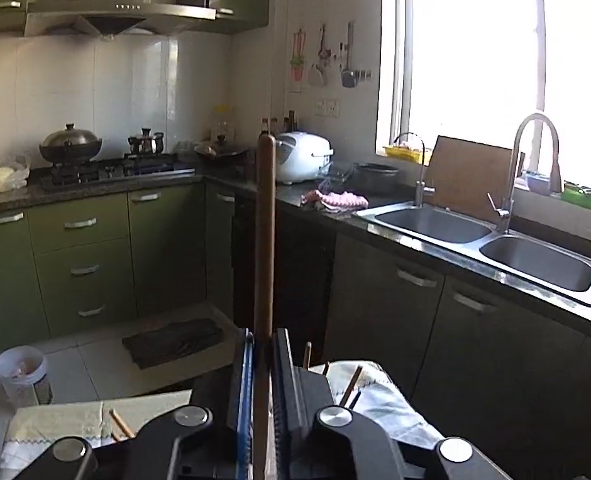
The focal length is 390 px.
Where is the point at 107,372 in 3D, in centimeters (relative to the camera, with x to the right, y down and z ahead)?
(-84.6, 60.4, 153.7)

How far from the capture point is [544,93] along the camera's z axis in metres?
1.170

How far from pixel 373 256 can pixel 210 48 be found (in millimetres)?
1843

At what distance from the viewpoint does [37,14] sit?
1.183 metres

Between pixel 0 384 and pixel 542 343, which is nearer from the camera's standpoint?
pixel 542 343

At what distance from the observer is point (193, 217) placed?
1877mm

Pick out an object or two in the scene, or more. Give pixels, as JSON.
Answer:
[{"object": "single dark wooden chopstick", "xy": [265, 238]}]

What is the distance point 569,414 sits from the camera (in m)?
0.684

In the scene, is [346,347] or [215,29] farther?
[215,29]

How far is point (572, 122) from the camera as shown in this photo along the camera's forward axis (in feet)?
3.666

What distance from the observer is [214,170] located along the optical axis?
1909mm

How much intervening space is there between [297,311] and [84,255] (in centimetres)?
98.3

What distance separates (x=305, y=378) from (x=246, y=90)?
2.390 metres

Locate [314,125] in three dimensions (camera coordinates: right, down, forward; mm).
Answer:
(107, -601, 1987)

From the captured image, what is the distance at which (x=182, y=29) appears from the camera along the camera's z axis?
76.59 inches

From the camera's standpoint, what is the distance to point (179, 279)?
6.368 feet

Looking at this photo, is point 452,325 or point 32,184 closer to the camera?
point 452,325

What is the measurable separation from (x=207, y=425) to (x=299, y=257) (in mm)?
1315
